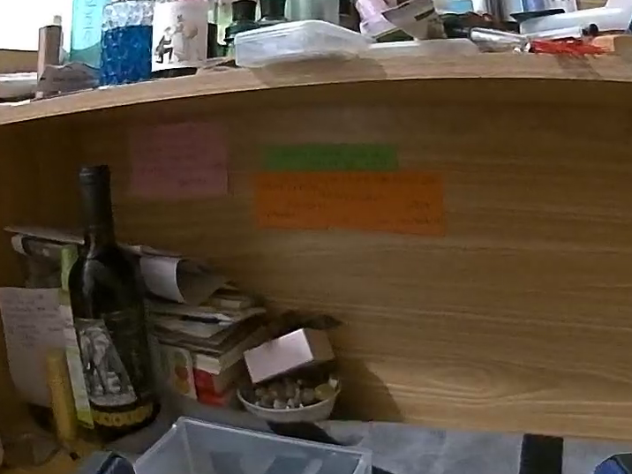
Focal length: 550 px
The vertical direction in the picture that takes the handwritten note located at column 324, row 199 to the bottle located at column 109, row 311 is down.
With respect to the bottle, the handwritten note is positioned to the right in the frame.
